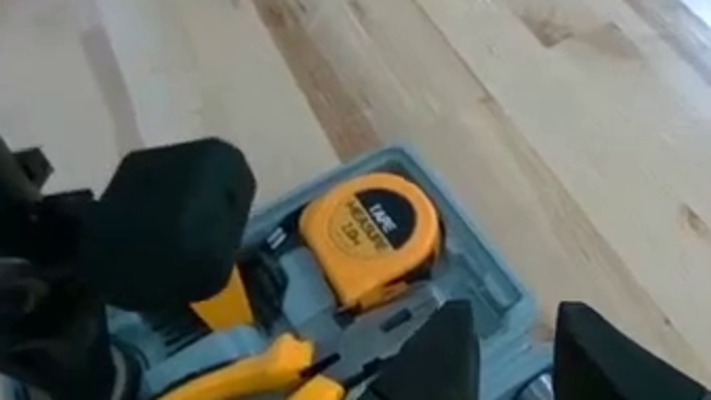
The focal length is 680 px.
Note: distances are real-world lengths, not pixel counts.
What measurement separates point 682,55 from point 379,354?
0.249 meters

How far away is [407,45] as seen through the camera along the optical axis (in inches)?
16.67

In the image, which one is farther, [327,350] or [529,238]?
[529,238]

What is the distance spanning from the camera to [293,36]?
17.65 inches

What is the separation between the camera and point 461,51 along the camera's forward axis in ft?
1.351

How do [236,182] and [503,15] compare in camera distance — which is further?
[503,15]

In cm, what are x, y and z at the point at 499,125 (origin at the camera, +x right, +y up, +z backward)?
(7.9, 4.1, -37.1)

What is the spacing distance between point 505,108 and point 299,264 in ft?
0.485

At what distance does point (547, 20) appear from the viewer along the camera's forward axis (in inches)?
16.31

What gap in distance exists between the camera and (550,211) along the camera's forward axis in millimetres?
332

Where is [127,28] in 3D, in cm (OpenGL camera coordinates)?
(-14.7, 11.2, -48.5)

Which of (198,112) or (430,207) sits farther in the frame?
(198,112)

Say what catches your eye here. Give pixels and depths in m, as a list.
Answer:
- yellow tape measure [371,236]: 0.309 m

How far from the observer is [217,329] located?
306mm

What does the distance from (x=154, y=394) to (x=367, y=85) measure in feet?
0.678

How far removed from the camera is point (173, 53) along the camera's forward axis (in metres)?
0.460

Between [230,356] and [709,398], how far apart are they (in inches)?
9.77

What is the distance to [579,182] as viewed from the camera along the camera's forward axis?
338 millimetres
